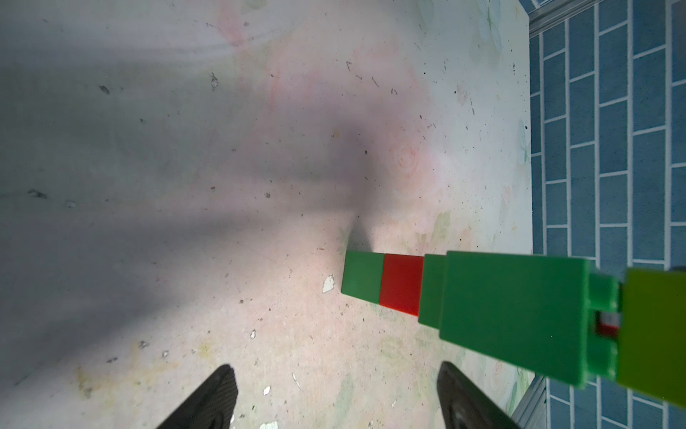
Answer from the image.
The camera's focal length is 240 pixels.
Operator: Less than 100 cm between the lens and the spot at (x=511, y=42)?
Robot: Yes.
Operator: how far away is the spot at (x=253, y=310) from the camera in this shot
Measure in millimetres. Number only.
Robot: 142
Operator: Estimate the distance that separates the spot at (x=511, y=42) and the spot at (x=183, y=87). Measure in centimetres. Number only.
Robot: 54.4
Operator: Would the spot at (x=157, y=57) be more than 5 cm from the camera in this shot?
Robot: Yes.
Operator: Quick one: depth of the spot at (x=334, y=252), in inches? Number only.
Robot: 7.0
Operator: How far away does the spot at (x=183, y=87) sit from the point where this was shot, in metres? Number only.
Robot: 0.120
